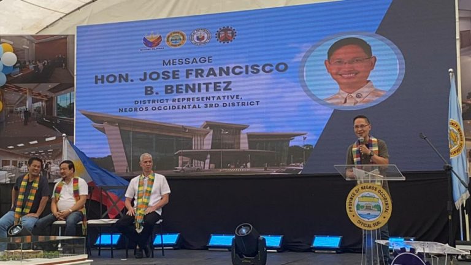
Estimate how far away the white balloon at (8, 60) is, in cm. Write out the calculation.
Edge pixels: (1, 59), (17, 59)
Actual span: about 20.0 cm
Span in the image = 17 - 1 = 16 px
Focal length: about 550 px
Depth = focal length * actual span / span in the image = 550 * 20.0 / 16 = 687.5 cm
